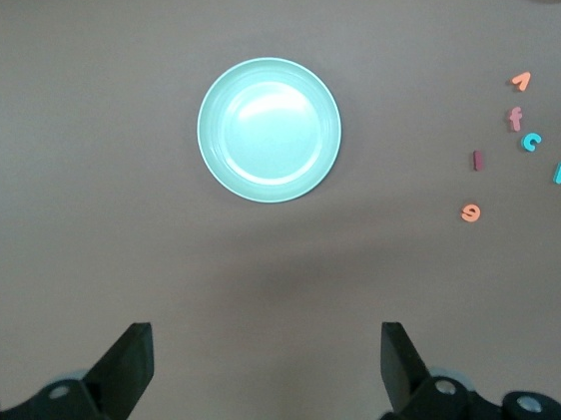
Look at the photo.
The separation between the fingertips and the plate at column 268, row 130 measures 41.0 cm.
